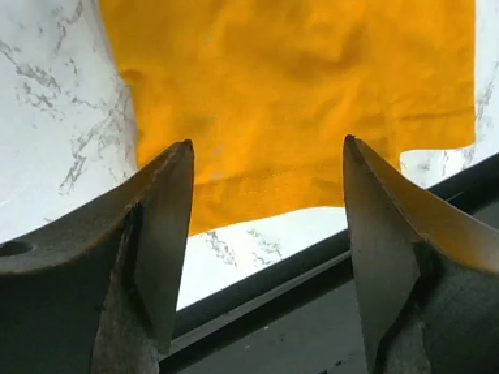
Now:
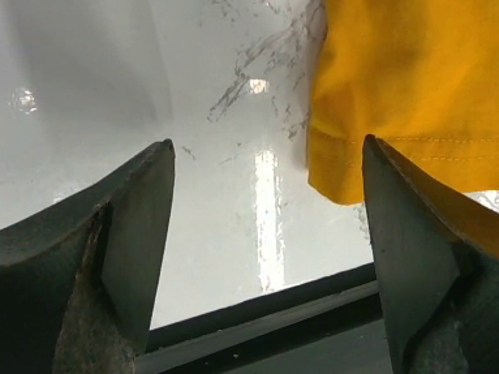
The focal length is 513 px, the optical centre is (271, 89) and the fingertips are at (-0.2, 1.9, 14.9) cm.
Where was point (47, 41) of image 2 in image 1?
out of view
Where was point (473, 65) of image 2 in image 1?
[257, 120]
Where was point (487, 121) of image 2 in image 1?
[283, 158]
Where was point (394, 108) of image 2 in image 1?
[207, 160]
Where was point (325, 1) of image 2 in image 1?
[131, 93]
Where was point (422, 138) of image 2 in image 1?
[236, 178]
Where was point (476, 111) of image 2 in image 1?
[271, 152]
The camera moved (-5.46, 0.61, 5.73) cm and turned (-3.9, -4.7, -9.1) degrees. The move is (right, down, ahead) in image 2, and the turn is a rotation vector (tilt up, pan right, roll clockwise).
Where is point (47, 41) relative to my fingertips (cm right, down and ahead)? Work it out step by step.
Match in image 1: out of view, so can't triangulate
Depth ~ 13.3 cm
Right of the camera = (x - centre x) * depth / focal length = (47 - 271) * 13.3 / 513 = -5.8 cm
Down from the camera = (y - centre y) * depth / focal length = (41 - 89) * 13.3 / 513 = -1.2 cm
From the fingertips = (right, down, depth) - fingertips = (-5.8, -1.2, 13.3) - (-0.2, 1.9, 14.9) = (-5.6, -3.1, -1.6) cm
Is that point where the fingertips would close? no
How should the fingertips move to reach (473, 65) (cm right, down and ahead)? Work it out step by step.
Match in image 1: (257, 120)
Lens distortion: small
Corrected for the turn = (257, 120) rotated by (3.9, 4.7, 9.1) degrees = (297, 86)
Disparity in x = 297 - 473 = -176 px
Pixels from centre = 297 - 271 = 26 px
Depth = (focal length * move right - pixels from centre * move ahead) / disparity = (513 * (-5.46) - 26 * 5.73) / (-176) = (-2800.98 - 148.98) / (-176) = -2949.96 / (-176) = 16.8 cm
Right of the camera = (x - centre x) * depth / focal length = (473 - 271) * 16.8 / 513 = 6.6 cm
Down from the camera = (y - centre y) * depth / focal length = (65 - 89) * 16.8 / 513 = -0.8 cm
From the fingertips = (right, down, depth) - fingertips = (6.6, -0.8, 16.8) - (-0.2, 1.9, 14.9) = (6.8, -2.7, 1.9) cm
Is that point where the fingertips would close? no
